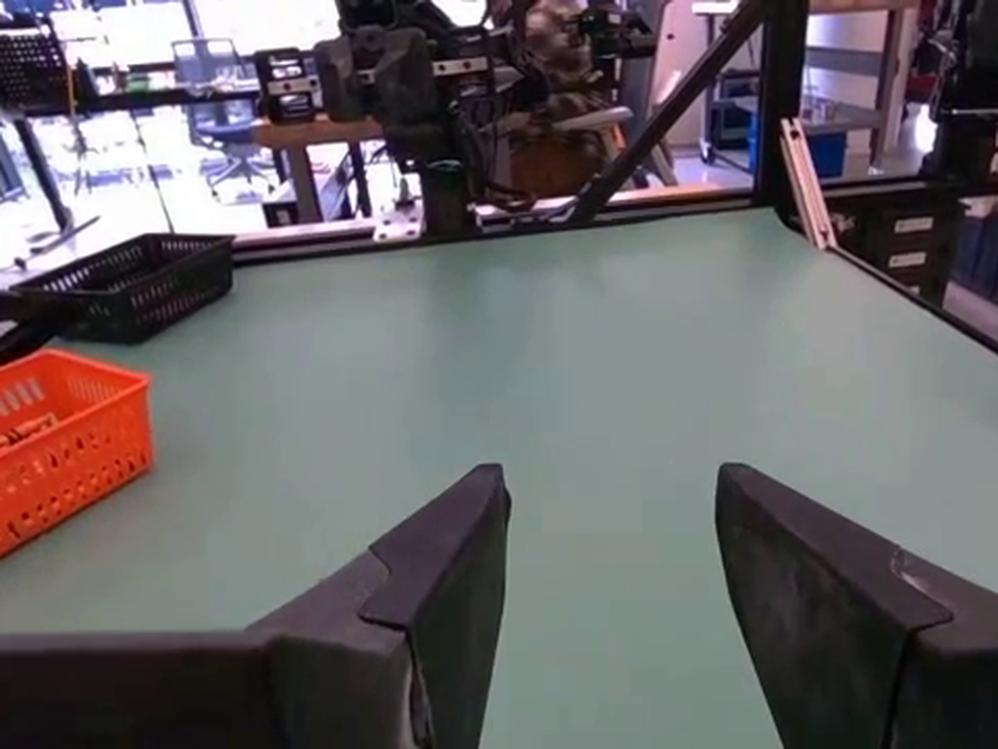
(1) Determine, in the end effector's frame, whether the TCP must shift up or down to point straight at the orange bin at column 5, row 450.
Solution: down
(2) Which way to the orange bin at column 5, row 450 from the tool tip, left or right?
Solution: left
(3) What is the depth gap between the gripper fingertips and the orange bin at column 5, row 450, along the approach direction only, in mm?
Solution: 205
